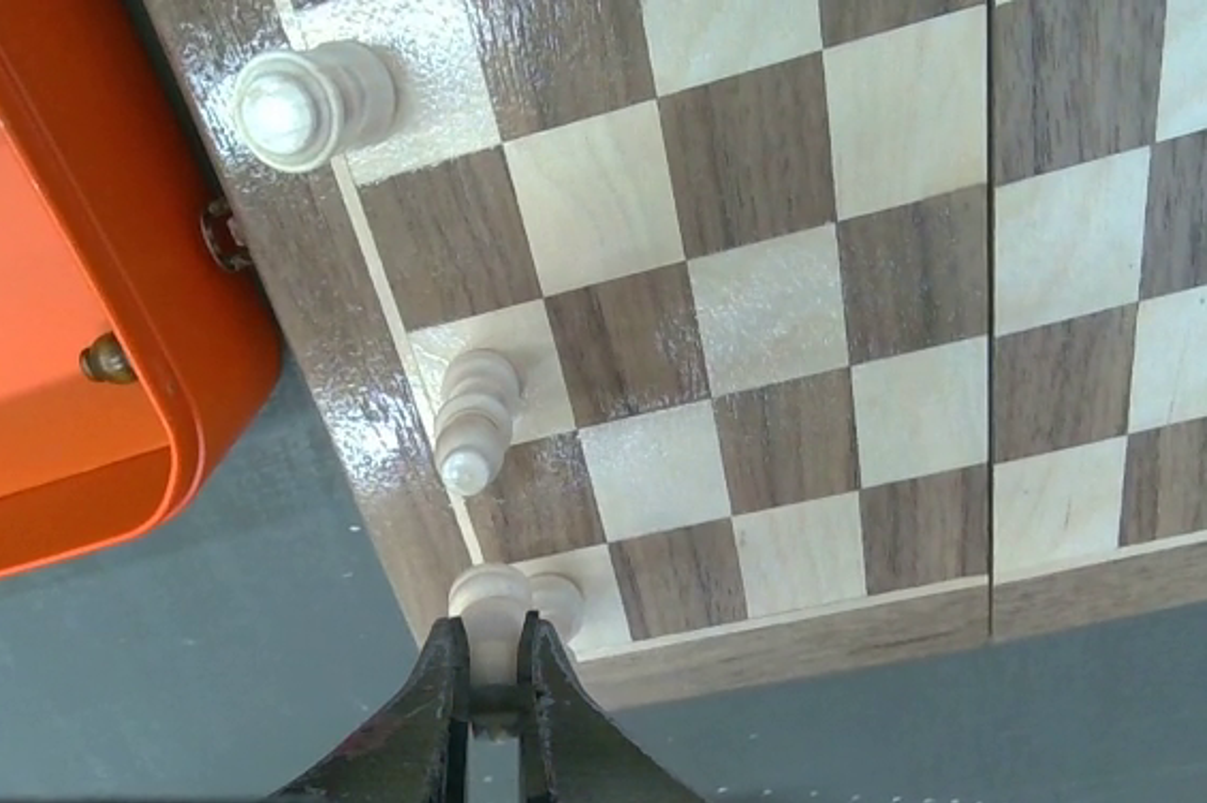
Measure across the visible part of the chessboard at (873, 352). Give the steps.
True size ≈ 19.0 cm
Opposite edges: (293, 352), (1190, 352)
Apparent size = 1190 - 293 = 897 px
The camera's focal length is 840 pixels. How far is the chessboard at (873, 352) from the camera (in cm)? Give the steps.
Depth = focal length * true size / apparent size = 840 * 19.0 / 897 = 17.8 cm
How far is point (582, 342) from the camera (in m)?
0.177
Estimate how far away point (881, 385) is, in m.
0.179
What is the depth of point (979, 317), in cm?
17.1
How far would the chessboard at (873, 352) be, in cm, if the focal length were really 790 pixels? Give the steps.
Depth = focal length * true size / apparent size = 790 * 19.0 / 897 = 16.7 cm
